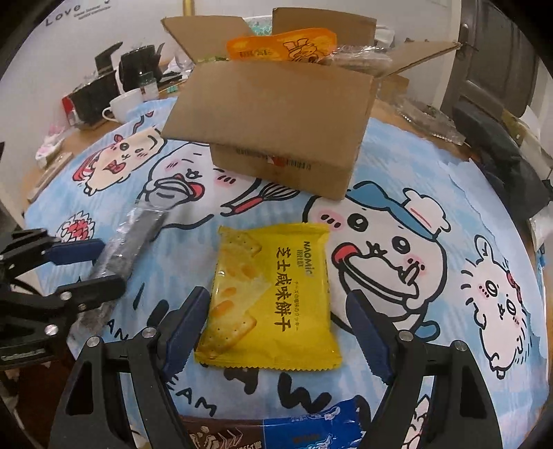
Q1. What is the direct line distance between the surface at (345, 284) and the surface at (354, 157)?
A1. ~0.085 m

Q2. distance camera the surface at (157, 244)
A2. Its depth is about 0.156 m.

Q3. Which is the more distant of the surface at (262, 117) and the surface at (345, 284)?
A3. Looks like the surface at (345, 284).

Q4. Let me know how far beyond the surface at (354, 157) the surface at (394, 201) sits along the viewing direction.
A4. About 0.096 m further away.

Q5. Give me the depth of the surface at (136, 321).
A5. I'd estimate 0.116 m.

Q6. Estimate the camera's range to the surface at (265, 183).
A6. 0.200 m from the camera.

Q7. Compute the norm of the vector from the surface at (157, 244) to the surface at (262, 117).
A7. Somewhere around 0.126 m.

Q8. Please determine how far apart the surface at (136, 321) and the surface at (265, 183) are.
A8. They're about 0.163 m apart.

